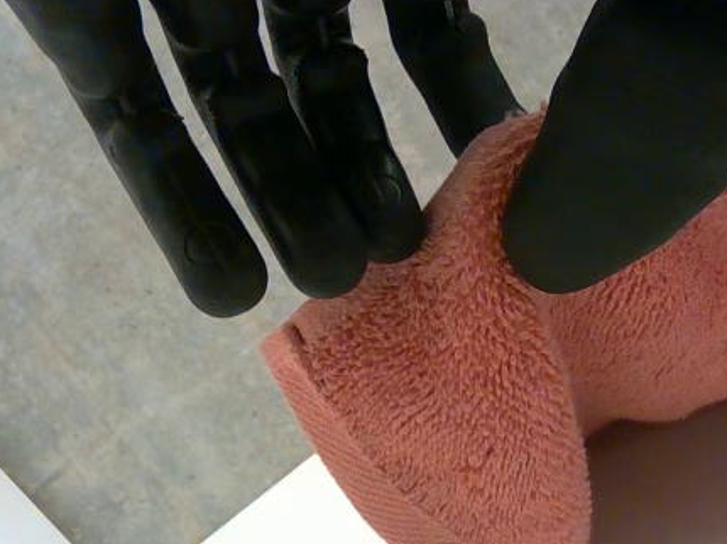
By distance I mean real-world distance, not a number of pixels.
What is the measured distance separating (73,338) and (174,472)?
0.16 meters

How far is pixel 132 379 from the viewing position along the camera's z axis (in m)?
0.63

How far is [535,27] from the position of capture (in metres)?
0.68

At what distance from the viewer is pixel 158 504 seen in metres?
0.64

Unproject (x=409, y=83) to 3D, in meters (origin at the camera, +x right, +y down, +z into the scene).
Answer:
(0.046, -0.184, 0.658)

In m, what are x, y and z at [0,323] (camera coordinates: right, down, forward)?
(-0.324, 0.047, 0.609)

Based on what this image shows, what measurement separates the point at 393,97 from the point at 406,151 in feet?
0.18

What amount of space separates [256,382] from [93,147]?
0.26 m

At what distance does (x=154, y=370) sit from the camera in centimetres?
63.1

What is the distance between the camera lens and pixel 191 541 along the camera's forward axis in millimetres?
638

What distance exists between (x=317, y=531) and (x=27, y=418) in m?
0.30

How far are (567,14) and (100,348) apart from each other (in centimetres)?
56.6

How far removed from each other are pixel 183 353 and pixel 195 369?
1.8cm

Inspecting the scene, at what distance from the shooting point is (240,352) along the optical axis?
25.33 inches

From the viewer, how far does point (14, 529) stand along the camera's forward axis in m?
0.55

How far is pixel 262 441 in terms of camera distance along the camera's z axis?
0.65m

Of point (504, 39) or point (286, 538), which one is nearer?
point (286, 538)

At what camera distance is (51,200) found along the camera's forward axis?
2.007ft

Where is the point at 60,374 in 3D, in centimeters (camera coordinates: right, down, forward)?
(-27.7, 9.4, 61.8)
